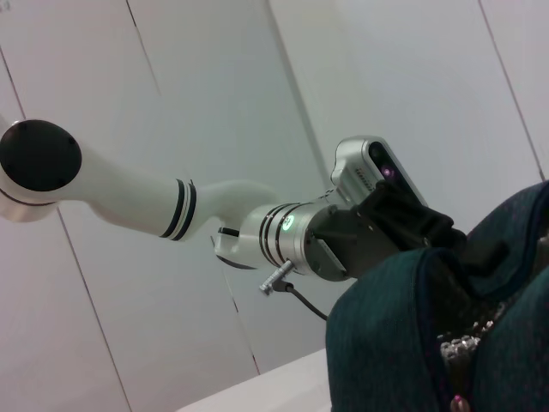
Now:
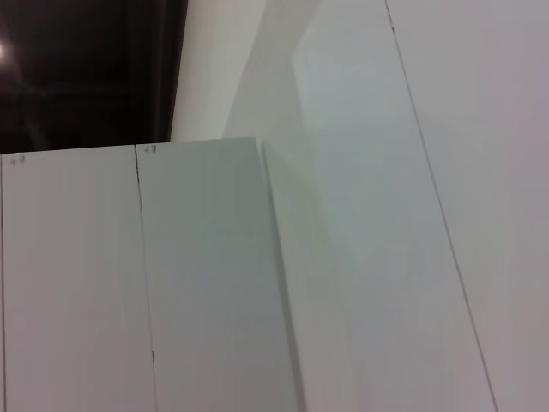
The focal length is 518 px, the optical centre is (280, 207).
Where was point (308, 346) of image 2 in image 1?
[329, 129]
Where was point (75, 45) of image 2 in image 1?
out of view
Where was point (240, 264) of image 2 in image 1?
[249, 69]
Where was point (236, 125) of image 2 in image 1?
out of view
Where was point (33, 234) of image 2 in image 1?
[42, 73]
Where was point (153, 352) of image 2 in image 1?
[187, 163]
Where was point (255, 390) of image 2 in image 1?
[286, 181]
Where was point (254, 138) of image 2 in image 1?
out of view
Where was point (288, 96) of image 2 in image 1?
out of view
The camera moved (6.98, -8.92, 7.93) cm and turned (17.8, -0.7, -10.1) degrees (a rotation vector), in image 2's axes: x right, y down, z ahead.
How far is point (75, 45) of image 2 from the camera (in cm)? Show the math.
Same point in image 1: out of view, so can't triangulate
Depth by eye ≈ 441.9 cm
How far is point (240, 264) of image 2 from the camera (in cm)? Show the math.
Same point in image 1: (249, 69)
Lens distortion: small
Without the rotation = (249, 69) rotated by (-17.8, 0.7, 10.1) degrees = (266, 230)
Parallax in y = 230 - 264 = -34 px
Pixels from centre = 230 - 207 = 23 px
Depth = (focal length × move down - pixels from centre × move ahead) / parallax = (518 × (-8.92) - 23 × 7.93) / (-34) = (-4620.56 - 182.39) / (-34) = -4802.95 / (-34) = 141.3 cm
